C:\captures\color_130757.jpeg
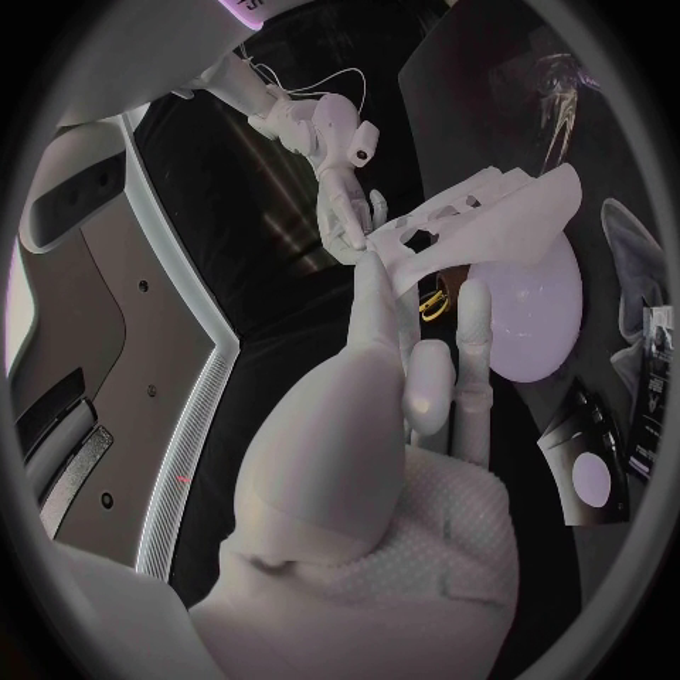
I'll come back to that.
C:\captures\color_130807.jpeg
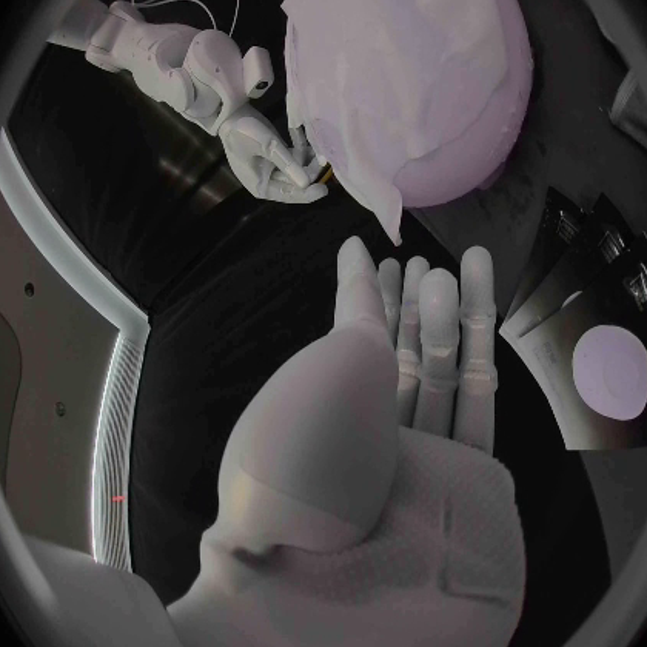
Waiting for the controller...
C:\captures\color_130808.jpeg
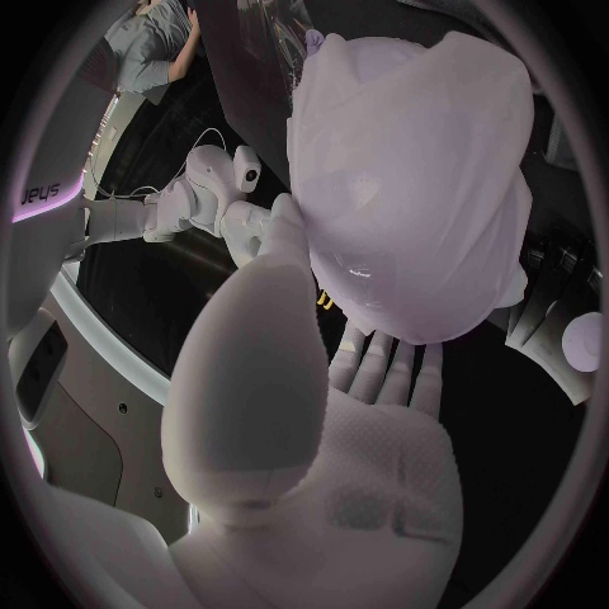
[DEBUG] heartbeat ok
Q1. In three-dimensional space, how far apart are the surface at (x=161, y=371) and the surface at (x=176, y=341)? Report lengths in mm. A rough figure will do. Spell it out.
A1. three hundred thirty-six millimetres

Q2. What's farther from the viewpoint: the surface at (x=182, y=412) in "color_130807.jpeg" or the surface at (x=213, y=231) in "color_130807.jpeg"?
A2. the surface at (x=213, y=231) in "color_130807.jpeg"

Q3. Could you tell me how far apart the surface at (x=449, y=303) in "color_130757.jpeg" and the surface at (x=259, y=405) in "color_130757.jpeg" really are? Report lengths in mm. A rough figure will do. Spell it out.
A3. one thousand one hundred two millimetres

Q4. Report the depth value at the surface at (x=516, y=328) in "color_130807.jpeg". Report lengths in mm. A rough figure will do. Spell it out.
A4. one hundred seventy millimetres

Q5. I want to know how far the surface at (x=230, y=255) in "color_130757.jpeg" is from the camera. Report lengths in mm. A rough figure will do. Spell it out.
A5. one thousand one hundred eighty-seven millimetres

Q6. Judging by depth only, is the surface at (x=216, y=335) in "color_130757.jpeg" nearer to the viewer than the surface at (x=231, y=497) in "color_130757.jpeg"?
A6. nope

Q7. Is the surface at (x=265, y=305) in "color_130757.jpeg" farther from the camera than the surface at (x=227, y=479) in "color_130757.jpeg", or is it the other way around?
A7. the surface at (x=265, y=305) in "color_130757.jpeg"

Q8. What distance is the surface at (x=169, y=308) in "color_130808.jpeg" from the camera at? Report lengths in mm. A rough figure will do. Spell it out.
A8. one thousand thirty-two millimetres

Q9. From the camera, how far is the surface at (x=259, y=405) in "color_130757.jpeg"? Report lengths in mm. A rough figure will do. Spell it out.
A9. one thousand one hundred one millimetres

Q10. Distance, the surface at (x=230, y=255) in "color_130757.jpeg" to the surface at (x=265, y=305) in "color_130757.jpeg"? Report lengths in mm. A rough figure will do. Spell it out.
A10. four hundred twenty-five millimetres

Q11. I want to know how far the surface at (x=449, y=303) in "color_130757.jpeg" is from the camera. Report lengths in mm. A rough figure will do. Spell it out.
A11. four hundred twelve millimetres

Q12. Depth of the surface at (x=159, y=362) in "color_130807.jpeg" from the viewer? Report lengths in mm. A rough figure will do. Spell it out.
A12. one thousand fifty-two millimetres

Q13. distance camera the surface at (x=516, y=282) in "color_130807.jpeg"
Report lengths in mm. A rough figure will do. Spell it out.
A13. one hundred sixty-five millimetres

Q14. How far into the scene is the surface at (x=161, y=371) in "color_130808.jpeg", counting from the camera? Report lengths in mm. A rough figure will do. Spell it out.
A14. one thousand one hundred fifty-six millimetres

